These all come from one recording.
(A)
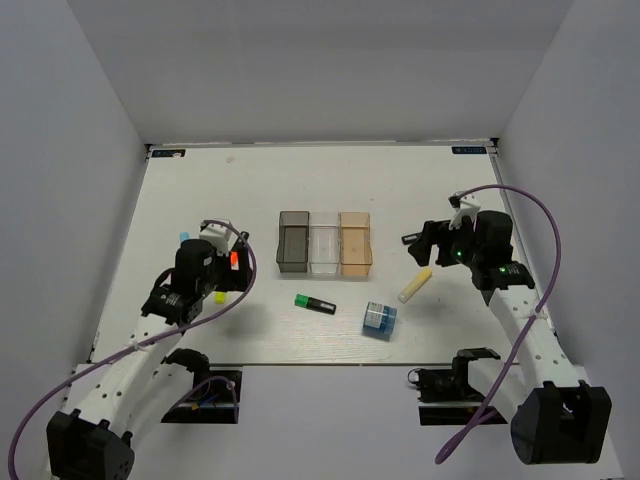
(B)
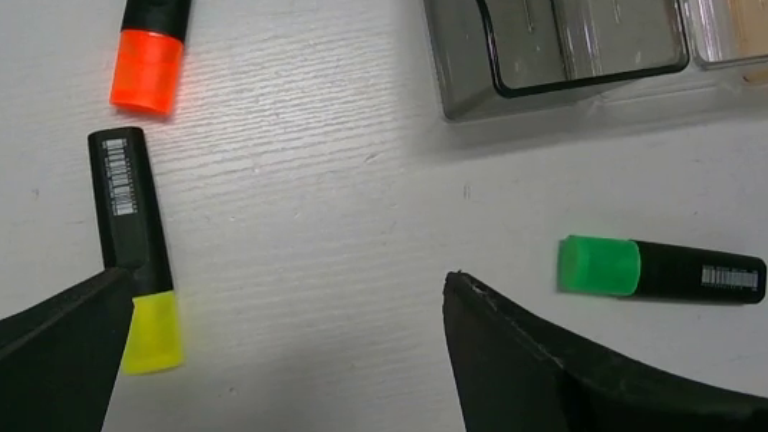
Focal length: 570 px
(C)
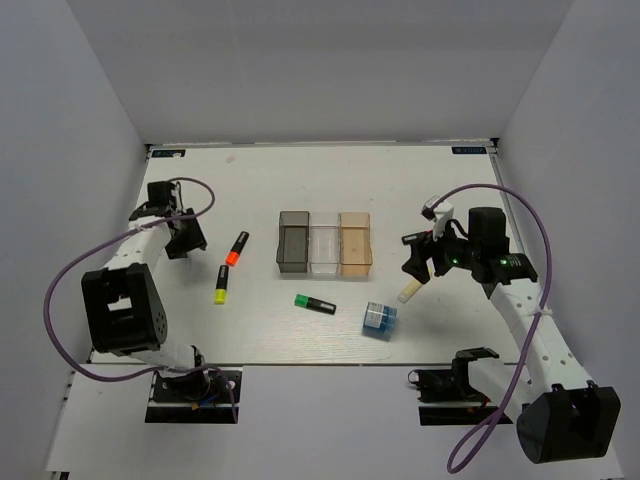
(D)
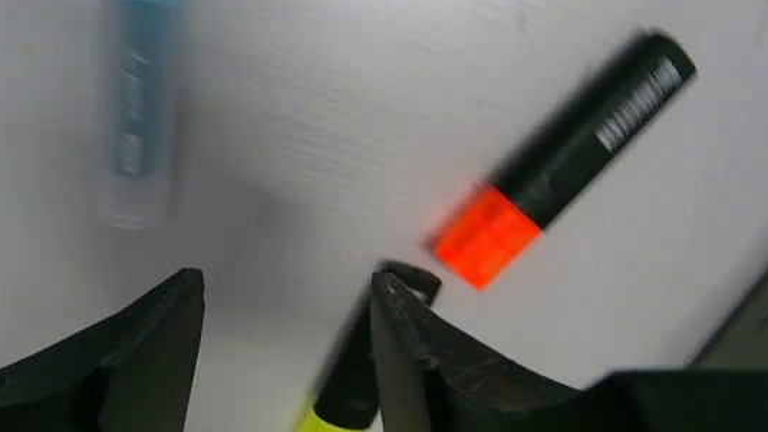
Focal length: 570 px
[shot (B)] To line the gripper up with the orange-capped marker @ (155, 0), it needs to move 6.0 cm to the left.
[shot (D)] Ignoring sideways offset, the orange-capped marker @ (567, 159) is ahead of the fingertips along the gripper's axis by 5.6 cm.
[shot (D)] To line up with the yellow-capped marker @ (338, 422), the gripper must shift right.
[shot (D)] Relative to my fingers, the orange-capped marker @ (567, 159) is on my right.
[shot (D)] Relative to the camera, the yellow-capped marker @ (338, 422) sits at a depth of 23.2 cm.
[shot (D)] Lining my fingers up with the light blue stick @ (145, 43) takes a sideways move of 4.3 cm to the left.
